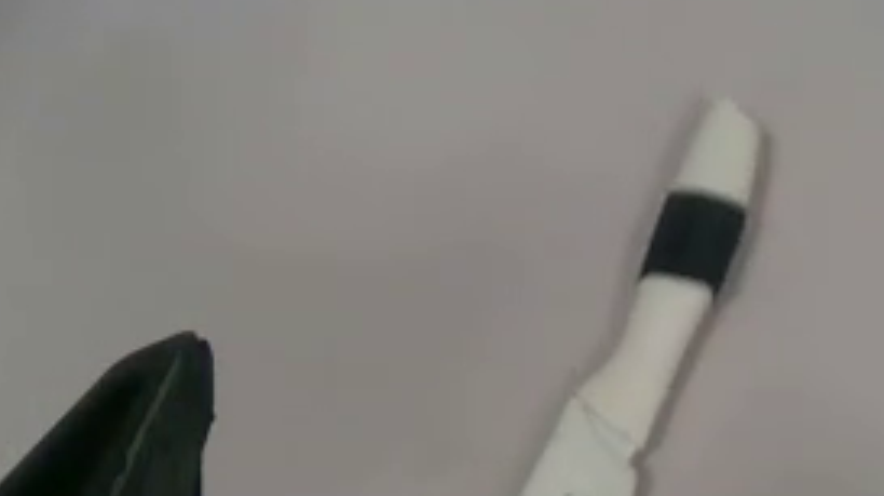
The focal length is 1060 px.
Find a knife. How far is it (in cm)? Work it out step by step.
Pixel: (603, 452)
Edges: (548, 441), (638, 484)
Size in the image = sqrt((638 - 548)^2 + (484 - 441)^2) = 100 px
Actual size: about 3.0 cm
Distance = focal length * actual size / size in the image = 1060 * 3.0 / 100 = 31.8 cm
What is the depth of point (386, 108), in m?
0.353
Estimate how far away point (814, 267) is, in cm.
32.1
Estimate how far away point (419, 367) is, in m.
0.333
